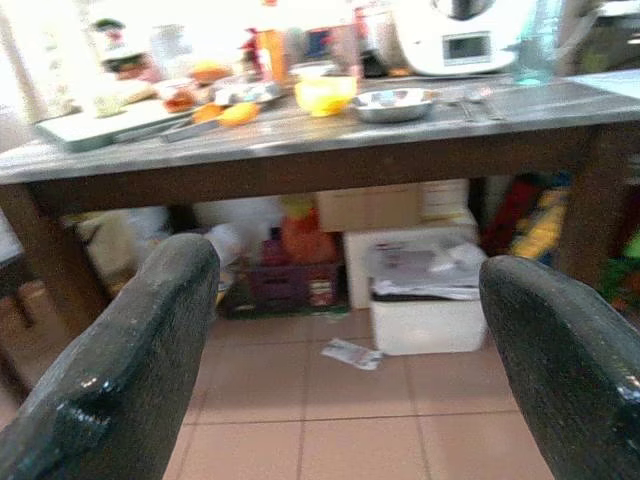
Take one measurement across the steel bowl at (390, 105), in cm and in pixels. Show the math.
Actual size ≈ 12.4 cm
Opposite edges: (354, 108), (433, 102)
Apparent size = sqrt((433 - 354)^2 + (108 - 102)^2) = 79 px
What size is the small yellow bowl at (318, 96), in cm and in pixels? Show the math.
Actual size ≈ 10.9 cm
Opposite edges: (296, 97), (354, 95)
Apparent size = sqrt((354 - 296)^2 + (97 - 95)^2) = 58 px
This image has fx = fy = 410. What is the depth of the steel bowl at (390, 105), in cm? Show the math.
Depth = focal length * actual size / apparent size = 410 * 12.4 / 79 = 64.4 cm
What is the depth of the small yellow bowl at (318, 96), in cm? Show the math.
Depth = focal length * actual size / apparent size = 410 * 10.9 / 58 = 77.1 cm
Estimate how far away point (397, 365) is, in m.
1.144
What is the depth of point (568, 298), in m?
0.073
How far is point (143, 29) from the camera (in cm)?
116.6
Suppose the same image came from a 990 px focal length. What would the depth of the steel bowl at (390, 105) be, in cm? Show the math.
Depth = focal length * actual size / apparent size = 990 * 12.4 / 79 = 155.4 cm
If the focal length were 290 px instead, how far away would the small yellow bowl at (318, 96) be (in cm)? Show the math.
Depth = focal length * actual size / apparent size = 290 * 10.9 / 58 = 54.5 cm
